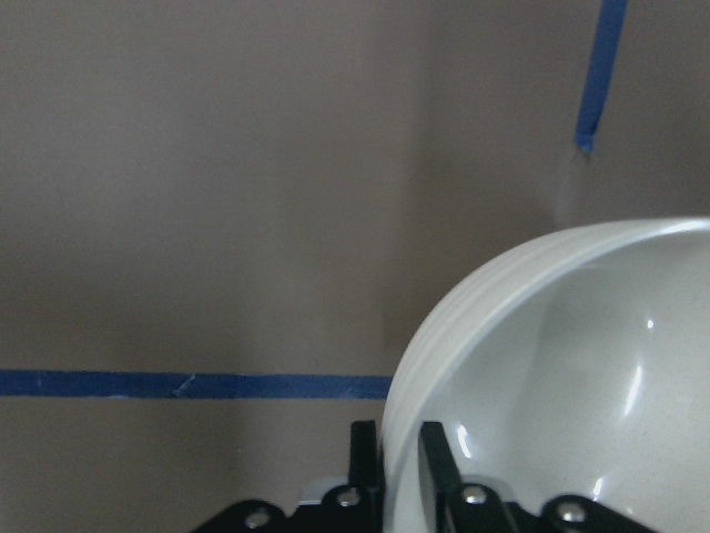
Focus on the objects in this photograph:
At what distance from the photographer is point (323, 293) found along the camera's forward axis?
7.56 inches

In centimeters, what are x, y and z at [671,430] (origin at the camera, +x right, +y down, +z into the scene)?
(12.3, 6.3, 20.1)

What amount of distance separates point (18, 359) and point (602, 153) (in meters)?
0.23

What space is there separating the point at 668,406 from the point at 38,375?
0.24 m

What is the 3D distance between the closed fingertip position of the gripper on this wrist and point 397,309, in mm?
57

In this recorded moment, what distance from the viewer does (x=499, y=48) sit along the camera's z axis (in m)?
0.18

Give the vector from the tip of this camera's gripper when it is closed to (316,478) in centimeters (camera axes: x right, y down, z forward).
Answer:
(-2.9, 2.8, 5.0)

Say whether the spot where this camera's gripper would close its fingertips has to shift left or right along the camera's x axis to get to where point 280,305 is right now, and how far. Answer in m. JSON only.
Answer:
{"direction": "left", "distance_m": 0.041}

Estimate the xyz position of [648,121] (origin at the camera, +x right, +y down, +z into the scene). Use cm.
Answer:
(11.2, -5.7, 19.8)

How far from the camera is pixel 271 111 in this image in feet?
0.57

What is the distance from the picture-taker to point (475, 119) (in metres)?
0.19

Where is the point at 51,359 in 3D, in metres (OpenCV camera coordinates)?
(-0.108, 0.032, 0.180)

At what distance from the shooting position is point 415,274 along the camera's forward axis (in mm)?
197

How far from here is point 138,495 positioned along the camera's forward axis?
0.20 metres

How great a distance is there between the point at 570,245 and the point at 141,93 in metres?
0.14

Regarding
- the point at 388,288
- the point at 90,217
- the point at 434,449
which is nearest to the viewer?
the point at 434,449

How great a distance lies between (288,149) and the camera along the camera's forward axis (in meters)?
0.18

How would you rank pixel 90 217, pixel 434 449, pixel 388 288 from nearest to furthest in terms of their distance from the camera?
pixel 434 449
pixel 90 217
pixel 388 288

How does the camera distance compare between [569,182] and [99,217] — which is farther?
[569,182]

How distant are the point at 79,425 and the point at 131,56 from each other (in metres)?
0.13

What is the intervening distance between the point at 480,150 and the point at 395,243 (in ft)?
0.15

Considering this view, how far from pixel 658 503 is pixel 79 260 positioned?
0.23 meters

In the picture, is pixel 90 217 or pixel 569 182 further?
pixel 569 182

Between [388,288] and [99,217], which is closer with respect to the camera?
[99,217]

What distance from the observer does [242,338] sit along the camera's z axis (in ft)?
0.62

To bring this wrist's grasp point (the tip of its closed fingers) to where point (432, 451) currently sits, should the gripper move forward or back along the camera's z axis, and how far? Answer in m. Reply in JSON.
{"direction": "back", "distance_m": 0.023}

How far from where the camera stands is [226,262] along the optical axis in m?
0.18
